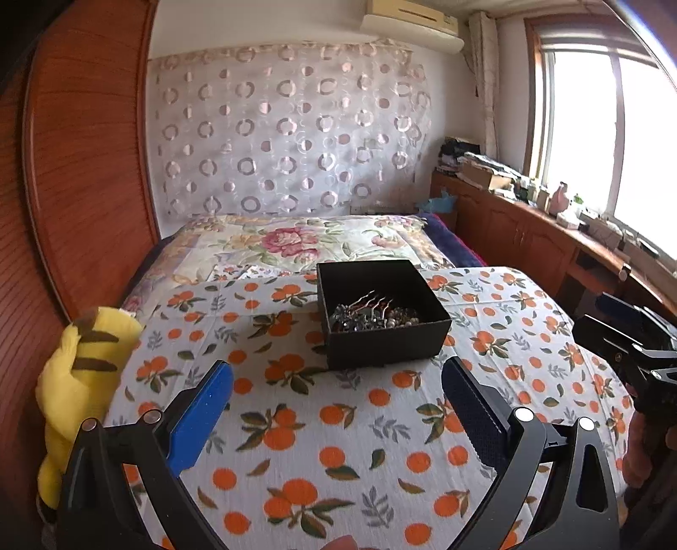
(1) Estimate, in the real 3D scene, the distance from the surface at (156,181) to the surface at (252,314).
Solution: about 2.13 meters
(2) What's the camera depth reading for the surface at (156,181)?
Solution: about 1.65 meters
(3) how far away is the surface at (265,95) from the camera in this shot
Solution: about 1.52 meters
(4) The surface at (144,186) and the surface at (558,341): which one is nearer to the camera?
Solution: the surface at (558,341)
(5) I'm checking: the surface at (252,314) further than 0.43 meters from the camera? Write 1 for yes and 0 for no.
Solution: 0
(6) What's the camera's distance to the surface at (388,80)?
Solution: about 1.58 meters
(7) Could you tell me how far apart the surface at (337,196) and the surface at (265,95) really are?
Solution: about 1.05 meters
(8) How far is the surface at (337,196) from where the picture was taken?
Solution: about 2.10 meters
